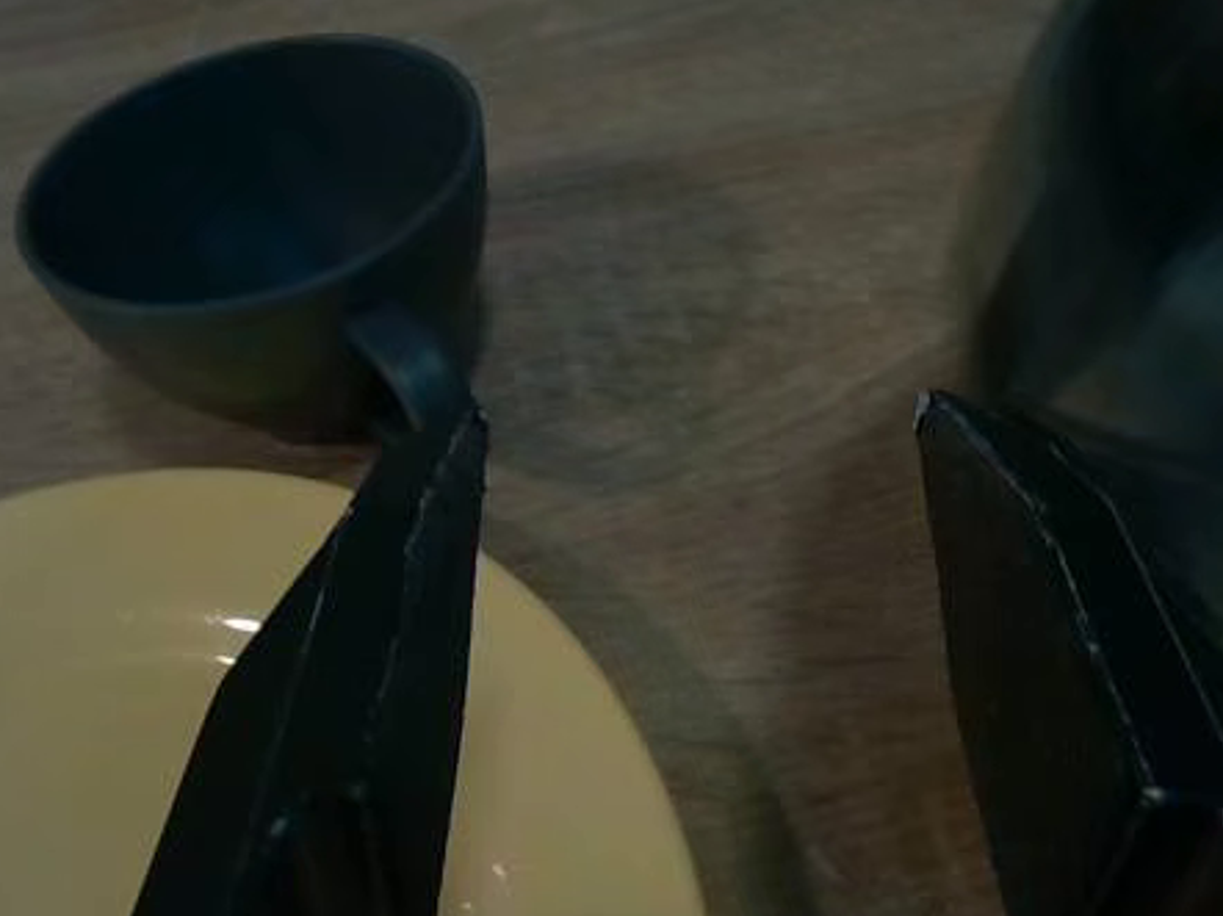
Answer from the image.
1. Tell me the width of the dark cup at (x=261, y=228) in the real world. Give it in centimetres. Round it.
9 centimetres.
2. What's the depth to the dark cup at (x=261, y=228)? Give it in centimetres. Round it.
27 centimetres.
